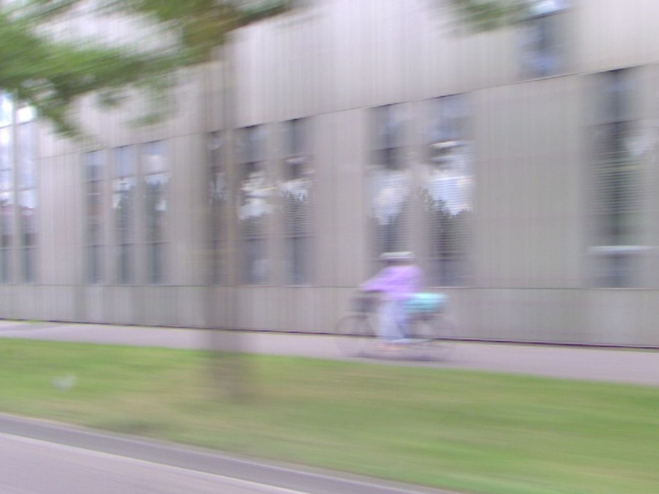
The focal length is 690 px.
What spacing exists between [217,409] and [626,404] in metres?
4.45

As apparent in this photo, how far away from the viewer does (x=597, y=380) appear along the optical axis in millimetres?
8686

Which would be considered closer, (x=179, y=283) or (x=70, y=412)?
(x=70, y=412)

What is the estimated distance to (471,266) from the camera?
1329 cm

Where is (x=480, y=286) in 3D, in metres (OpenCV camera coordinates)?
(2.95, 0.73, 13.18)

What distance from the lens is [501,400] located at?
7853mm

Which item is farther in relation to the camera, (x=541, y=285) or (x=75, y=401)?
(x=541, y=285)

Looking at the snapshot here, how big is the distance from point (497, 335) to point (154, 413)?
7.58 meters

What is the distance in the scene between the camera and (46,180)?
878 inches

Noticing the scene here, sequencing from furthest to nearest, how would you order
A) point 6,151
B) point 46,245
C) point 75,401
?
point 6,151 > point 46,245 > point 75,401

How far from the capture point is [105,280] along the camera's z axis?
66.7ft

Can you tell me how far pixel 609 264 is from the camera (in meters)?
11.6

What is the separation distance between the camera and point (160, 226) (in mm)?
19273

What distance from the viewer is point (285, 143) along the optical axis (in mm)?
16388

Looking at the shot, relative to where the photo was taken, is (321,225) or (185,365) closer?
(185,365)

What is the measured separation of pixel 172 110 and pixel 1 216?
1644 cm

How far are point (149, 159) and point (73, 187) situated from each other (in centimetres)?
354

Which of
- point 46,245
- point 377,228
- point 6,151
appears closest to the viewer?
point 377,228

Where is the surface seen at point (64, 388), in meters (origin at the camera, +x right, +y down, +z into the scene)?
(-3.29, 1.72, 9.09)

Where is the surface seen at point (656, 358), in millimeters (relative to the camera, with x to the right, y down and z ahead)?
(5203, 1699, 10436)

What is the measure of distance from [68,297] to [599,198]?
1595 cm

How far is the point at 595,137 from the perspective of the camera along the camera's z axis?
1180cm

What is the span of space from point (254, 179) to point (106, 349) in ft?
18.2
